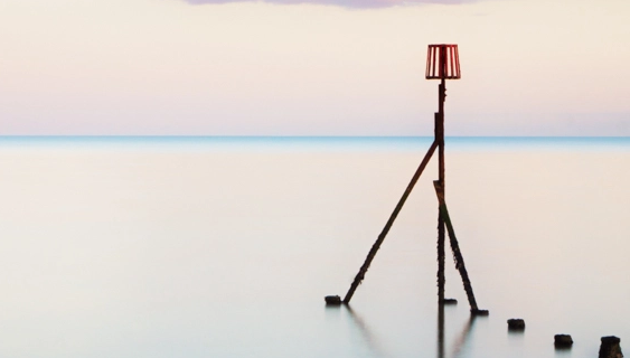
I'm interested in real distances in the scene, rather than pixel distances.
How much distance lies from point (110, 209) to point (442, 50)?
33.7 metres

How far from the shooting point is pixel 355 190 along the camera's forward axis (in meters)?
71.4

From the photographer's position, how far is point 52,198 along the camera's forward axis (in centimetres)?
6207

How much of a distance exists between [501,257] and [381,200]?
1029 inches

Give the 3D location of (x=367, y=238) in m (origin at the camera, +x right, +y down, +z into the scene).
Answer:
(1.97, 2.26, 41.87)

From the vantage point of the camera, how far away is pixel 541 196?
2636 inches

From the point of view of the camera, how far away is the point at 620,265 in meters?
35.4

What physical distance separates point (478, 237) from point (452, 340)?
66.9 feet

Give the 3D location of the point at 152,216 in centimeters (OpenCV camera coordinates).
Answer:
(-761, 177, 5059)

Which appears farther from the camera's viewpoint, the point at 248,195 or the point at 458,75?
the point at 248,195

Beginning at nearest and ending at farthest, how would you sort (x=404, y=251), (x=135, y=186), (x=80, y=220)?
(x=404, y=251), (x=80, y=220), (x=135, y=186)

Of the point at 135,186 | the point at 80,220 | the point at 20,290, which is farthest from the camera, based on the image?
the point at 135,186

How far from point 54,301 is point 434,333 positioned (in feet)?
31.5

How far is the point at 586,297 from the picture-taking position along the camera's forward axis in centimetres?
2931

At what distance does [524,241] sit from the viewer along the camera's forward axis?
41908 millimetres

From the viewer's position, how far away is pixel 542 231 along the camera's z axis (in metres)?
45.7

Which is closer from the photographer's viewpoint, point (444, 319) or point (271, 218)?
point (444, 319)

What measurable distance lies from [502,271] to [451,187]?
4314cm

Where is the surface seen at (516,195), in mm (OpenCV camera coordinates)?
(12253, 939, 68025)

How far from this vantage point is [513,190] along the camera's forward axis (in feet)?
238

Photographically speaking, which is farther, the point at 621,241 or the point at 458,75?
the point at 621,241

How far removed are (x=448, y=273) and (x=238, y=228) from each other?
558 inches

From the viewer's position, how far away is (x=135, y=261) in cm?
3503
